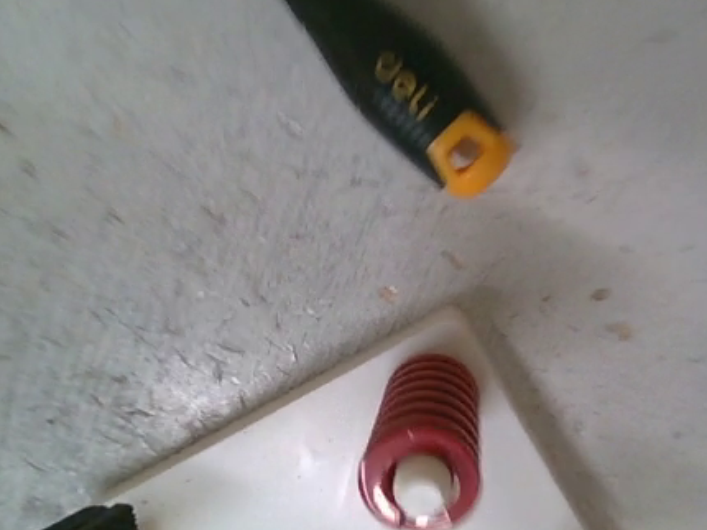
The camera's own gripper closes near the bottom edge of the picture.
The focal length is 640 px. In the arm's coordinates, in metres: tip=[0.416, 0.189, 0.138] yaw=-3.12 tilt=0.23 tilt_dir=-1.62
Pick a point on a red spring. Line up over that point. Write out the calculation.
Red spring: pixel (428, 410)
Going straight down, the gripper lands at: (434, 324)
Error right in the image ≈ -0.002 m
Error up in the image ≈ -0.007 m
Image right, in the arm's axes = (cos(yaw), sin(yaw)) = (cos(-3.12), sin(-3.12)) = (-1.000, -0.022)
Image up, in the arm's axes = (-sin(yaw), cos(yaw)) = (0.022, -1.000)
Move = error right × image right + error up × image up = -0.002 × (-1.000, -0.022) + (-0.007) × (0.022, -1.000) = (0.002, 0.007) m
Target = tip + move = (0.416, 0.189) + (0.002, 0.007) = (0.418, 0.196) m
Length of the move = √(0.002² + 0.007²) = 0.007 m
Lined up already (within 0.02 m)? 0.007 < 0.02, so yes
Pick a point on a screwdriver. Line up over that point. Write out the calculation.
Screwdriver: pixel (395, 73)
Going straight down, the gripper lands at: (434, 324)
Error right in the image ≈ -0.009 m
Error up in the image ≈ 0.075 m
Image right, in the arm's axes = (cos(yaw), sin(yaw)) = (cos(-3.12), sin(-3.12)) = (-1.000, -0.022)
Image up, in the arm's axes = (-sin(yaw), cos(yaw)) = (0.022, -1.000)
Move = error right × image right + error up × image up = -0.009 × (-1.000, -0.022) + 0.075 × (0.022, -1.000) = (0.011, -0.075) m
Target = tip + move = (0.416, 0.189) + (0.011, -0.075) = (0.427, 0.114) m
Length of the move = √(0.011² + (-0.075)²) = 0.076 m
Lined up already (within 0.02 m)? 0.076 ≥ 0.02, so no
